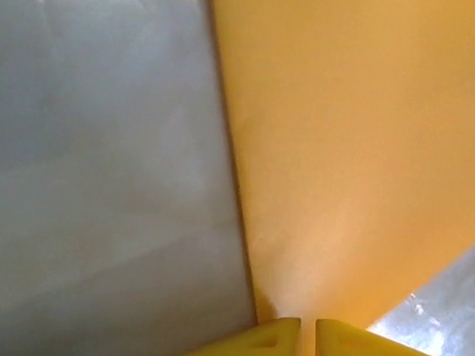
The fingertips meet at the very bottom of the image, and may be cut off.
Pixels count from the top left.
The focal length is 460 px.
Is the paper at pixel 373,100 rightward of where the gripper currently is? Answer: yes
find the forward offset of the paper at pixel 373,100 from the fingertips along the tool axis
Reply in plain English. Answer: The fingertips would come level with the paper at pixel 373,100 after a forward move of 1.9 centimeters.
